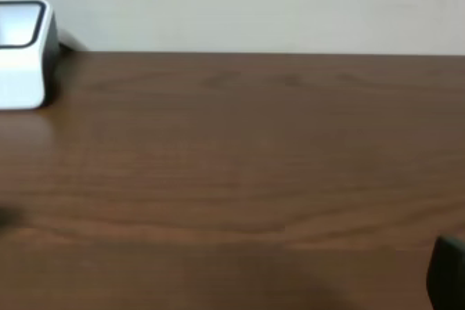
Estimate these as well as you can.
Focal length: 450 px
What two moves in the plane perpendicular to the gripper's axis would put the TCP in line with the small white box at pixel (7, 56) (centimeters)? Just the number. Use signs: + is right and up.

(-19.0, -5.7)

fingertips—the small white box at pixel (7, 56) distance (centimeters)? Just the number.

41.8

